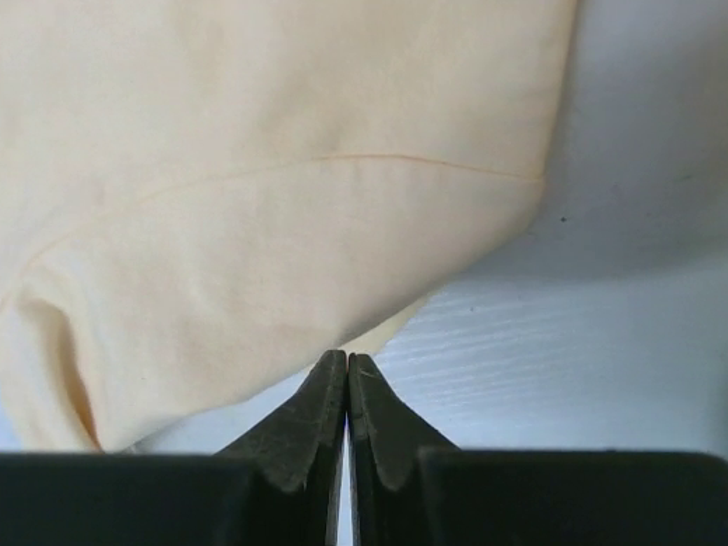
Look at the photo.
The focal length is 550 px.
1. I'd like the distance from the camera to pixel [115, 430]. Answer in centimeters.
19.0 centimeters
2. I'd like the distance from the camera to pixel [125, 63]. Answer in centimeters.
15.0 centimeters
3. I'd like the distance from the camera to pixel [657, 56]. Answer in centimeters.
12.1 centimeters
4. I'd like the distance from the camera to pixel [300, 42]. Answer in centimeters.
13.7 centimeters
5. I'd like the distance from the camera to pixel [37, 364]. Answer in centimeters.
19.5 centimeters
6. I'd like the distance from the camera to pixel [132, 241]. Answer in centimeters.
16.7 centimeters
